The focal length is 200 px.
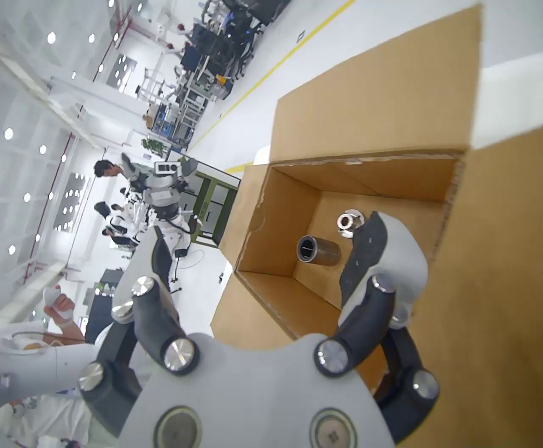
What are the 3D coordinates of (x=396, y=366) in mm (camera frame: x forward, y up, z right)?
(66, -52, 47)

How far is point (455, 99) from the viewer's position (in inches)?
5.80

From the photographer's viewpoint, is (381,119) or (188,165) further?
(188,165)

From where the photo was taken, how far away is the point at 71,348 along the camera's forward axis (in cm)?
41.6

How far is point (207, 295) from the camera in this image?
2.318m

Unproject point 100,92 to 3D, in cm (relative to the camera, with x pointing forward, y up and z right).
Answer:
(452.8, 297.7, -383.8)

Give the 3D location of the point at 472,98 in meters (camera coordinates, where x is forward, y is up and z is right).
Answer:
(0.140, 0.094, 0.164)

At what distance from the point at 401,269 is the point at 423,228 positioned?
0.912ft

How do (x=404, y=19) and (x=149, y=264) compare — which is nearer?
(x=149, y=264)

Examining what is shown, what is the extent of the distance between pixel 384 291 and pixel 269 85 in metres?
3.038

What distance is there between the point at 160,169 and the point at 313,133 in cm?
39.4

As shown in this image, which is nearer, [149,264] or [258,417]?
[258,417]

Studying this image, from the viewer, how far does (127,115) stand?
4.966 m

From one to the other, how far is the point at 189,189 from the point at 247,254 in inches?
65.14

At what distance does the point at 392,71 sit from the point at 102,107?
21.471ft

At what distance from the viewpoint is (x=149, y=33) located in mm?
4901

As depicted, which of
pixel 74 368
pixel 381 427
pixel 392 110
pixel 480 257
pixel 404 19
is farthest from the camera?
pixel 404 19

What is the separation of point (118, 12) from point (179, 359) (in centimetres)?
745.1

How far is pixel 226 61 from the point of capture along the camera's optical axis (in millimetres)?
3786

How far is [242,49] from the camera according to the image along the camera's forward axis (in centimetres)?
365.9

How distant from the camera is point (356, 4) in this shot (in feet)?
4.887

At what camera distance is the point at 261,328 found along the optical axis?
11.48 inches

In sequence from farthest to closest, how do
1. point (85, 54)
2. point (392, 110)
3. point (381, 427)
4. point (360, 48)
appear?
point (85, 54) > point (360, 48) > point (392, 110) > point (381, 427)
